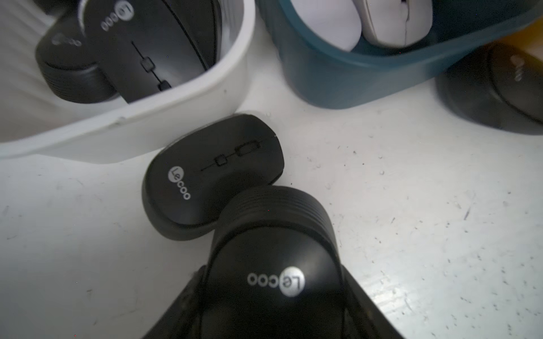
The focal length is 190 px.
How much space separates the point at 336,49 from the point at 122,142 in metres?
0.125

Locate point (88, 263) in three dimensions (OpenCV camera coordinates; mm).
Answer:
(-124, 63, 130)

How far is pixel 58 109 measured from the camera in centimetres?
14.3

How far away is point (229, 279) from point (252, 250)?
0.013 metres

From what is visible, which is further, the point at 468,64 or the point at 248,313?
the point at 468,64

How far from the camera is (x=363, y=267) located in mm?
133

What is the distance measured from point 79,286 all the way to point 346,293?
16.8 centimetres

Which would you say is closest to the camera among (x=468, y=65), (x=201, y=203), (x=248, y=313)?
(x=248, y=313)

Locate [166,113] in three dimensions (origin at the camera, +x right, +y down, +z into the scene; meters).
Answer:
(-0.053, -0.025, 0.098)

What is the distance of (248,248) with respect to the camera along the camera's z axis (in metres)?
0.071

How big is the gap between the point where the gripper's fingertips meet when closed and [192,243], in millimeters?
66

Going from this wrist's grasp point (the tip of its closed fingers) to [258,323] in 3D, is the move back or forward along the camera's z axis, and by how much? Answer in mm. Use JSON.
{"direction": "back", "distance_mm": 28}

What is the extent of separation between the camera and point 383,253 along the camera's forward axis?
5.32 inches

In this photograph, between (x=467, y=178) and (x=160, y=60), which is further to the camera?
(x=467, y=178)

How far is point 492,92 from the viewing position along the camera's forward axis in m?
0.134

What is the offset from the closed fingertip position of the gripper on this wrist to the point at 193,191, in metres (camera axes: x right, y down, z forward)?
(-0.044, -0.036, 0.016)

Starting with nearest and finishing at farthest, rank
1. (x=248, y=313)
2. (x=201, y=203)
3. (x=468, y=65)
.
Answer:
(x=248, y=313) < (x=201, y=203) < (x=468, y=65)

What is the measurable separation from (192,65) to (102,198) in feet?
0.367

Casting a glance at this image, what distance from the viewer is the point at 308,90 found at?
137 mm

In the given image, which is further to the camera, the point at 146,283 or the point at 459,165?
the point at 459,165

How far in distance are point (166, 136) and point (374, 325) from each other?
0.138 m

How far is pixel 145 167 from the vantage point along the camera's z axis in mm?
145

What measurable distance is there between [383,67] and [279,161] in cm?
7.4

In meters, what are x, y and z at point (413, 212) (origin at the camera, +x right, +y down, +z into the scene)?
(0.107, 0.032, 0.142)

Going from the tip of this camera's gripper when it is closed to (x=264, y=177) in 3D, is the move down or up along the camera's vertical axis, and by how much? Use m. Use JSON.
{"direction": "up", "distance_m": 0.043}

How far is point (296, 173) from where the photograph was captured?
14.6cm

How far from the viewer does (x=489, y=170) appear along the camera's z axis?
15.0cm
